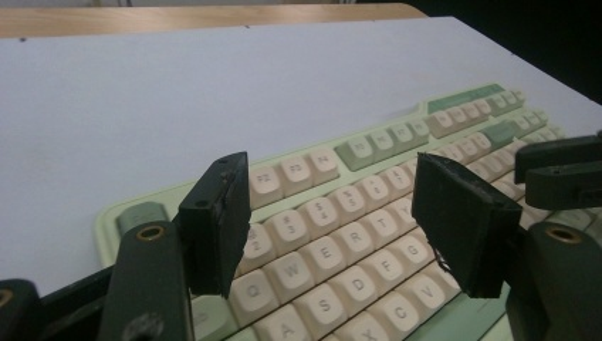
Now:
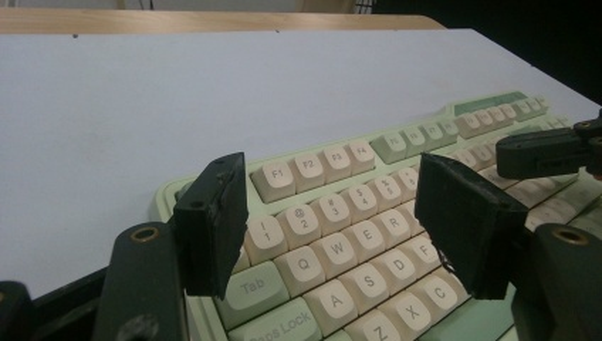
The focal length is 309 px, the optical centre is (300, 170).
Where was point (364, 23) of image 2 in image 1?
[341, 14]
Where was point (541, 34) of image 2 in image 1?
[522, 21]
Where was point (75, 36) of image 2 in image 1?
[24, 39]
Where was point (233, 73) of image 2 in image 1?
[198, 74]
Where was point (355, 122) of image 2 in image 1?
[326, 123]
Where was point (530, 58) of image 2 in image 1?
[512, 46]
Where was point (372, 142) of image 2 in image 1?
[338, 148]
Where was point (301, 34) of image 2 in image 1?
[273, 29]
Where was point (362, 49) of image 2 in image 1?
[337, 42]
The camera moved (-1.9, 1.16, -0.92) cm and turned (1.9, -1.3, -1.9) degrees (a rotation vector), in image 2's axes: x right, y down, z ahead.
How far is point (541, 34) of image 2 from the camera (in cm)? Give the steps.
In image 1: (522, 21)
Lens distortion: small
Without the rotation = (522, 21) rotated by (-1.9, 1.3, 1.9) degrees = (534, 39)
Disparity in x = 534 - 541 = -7 px, too small to triangulate
Depth by eye ≈ 55.1 cm
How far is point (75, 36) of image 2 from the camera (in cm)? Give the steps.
In image 1: (24, 39)
Lens distortion: small
Without the rotation = (24, 39) rotated by (-1.9, 1.3, 1.9) degrees = (44, 45)
Disparity in x = 44 - 75 = -31 px
Pixels from centre = 44 - 300 = -256 px
Depth = (focal length × move right - pixels from centre × move ahead) / disparity = (309 × (-1.9) - (-256) × (-0.92)) / (-31) = (-587.1 - 235.52) / (-31) = -822.62 / (-31) = 26.5 cm
